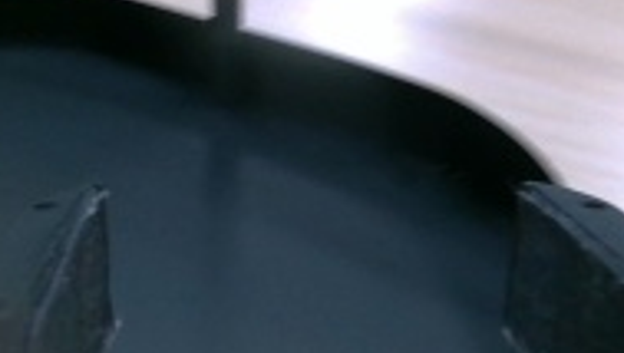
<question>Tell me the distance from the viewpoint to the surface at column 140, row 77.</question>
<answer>Close to 30.7 cm.</answer>
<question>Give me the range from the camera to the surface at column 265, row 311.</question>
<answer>The depth is 20.7 cm.</answer>
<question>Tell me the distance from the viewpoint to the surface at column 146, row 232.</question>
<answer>About 22.9 cm from the camera.</answer>
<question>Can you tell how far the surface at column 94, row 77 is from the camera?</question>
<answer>Roughly 30.6 cm from the viewpoint.</answer>
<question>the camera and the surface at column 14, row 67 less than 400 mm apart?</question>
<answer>yes</answer>
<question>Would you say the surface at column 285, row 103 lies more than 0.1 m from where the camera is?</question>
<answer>yes</answer>
